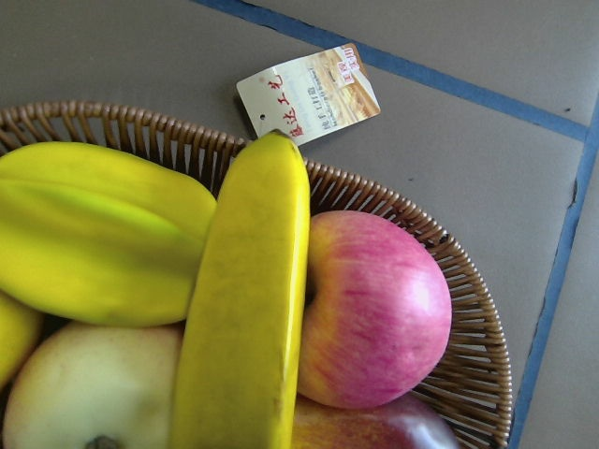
Q1. If you scatter-plot the objects' pixel coordinates on matplotlib's default y-up axes without inverting them, which of the paper tag at (313, 95) or the banana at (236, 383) is plotted higher?
A1. The banana.

Q2. Starting at the camera, which would the arm touch after the longer straight move, the banana or the paper tag at (313, 95)?
A2. The paper tag.

Q3. Suppose the gripper picks items starting from the bottom of the frame and working up. Which of the banana or the paper tag at (313, 95) does it pick first?
A3. The banana.

